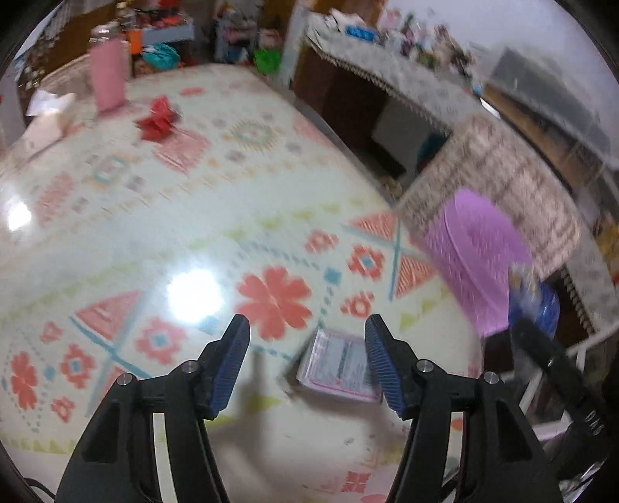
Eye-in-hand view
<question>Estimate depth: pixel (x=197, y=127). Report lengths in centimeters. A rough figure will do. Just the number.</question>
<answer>26</answer>
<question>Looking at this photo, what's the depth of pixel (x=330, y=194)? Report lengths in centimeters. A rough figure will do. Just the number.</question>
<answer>23</answer>
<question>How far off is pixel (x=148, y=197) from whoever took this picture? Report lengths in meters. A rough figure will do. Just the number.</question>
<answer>0.18</answer>
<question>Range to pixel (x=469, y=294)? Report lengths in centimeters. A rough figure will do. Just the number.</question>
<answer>22</answer>
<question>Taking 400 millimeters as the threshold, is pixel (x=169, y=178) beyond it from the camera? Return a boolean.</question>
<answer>False</answer>
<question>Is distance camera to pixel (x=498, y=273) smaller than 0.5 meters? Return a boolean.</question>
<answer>True</answer>
